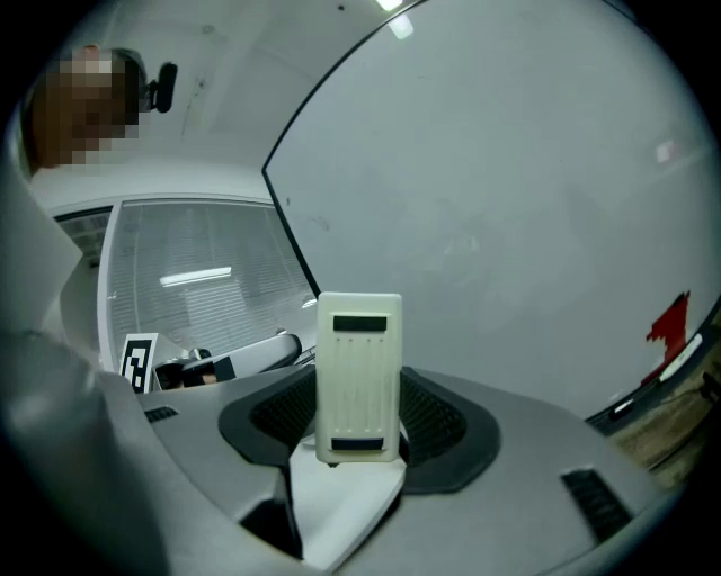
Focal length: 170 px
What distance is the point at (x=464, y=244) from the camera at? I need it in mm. 192 millimeters.
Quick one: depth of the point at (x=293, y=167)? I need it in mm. 349 millimeters.
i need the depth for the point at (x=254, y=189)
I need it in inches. 48.0 inches.
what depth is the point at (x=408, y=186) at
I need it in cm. 21.8 centimeters.
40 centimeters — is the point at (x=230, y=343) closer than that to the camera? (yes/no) No.
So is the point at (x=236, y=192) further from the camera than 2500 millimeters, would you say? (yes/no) No.
